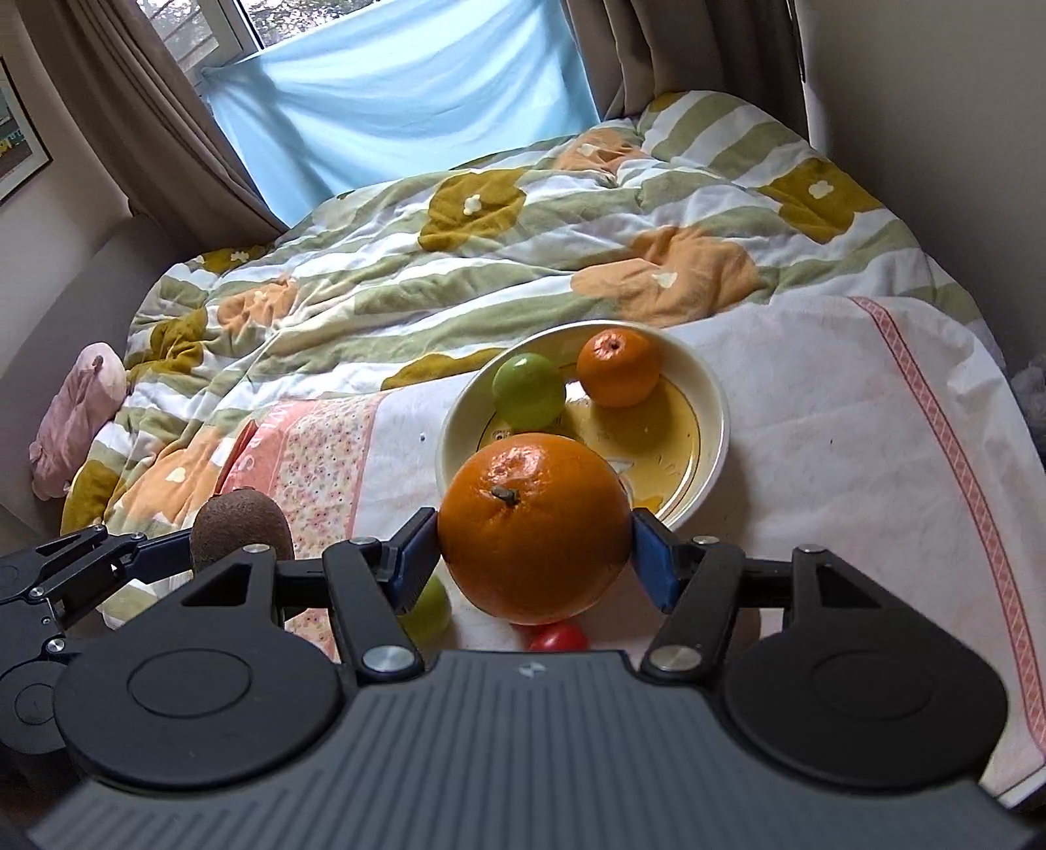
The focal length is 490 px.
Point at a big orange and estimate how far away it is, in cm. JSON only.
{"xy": [535, 518], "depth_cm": 11.8}
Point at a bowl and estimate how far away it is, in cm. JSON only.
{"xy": [695, 388], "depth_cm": 32.7}
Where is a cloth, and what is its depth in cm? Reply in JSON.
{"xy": [393, 89], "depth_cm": 124.1}
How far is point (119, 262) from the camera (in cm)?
109.7
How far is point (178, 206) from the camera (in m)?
1.24
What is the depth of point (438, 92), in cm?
126.1
